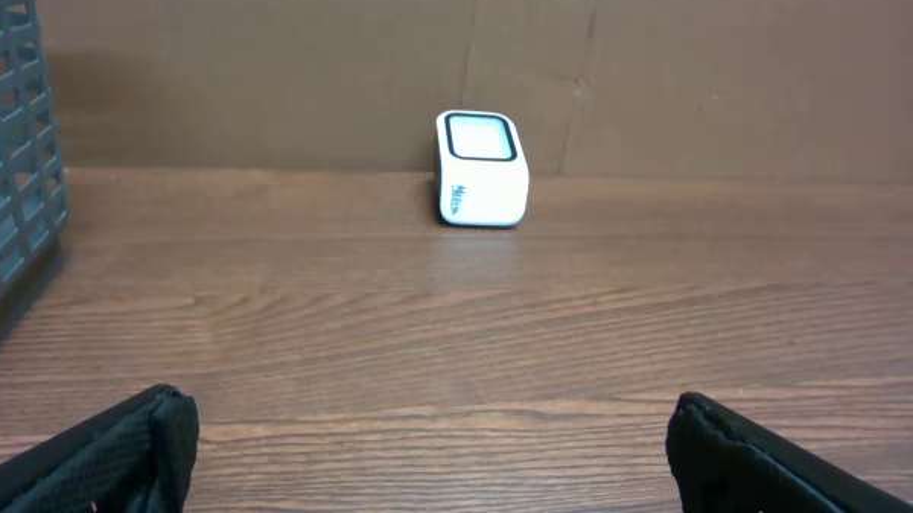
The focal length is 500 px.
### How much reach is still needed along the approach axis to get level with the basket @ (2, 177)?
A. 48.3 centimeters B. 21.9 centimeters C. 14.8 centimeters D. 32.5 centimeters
B

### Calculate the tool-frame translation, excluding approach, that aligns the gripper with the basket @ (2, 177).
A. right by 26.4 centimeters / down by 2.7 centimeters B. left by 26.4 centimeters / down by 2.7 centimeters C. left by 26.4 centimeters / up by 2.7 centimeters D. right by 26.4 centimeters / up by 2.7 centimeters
B

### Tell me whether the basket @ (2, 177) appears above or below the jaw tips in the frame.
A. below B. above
B

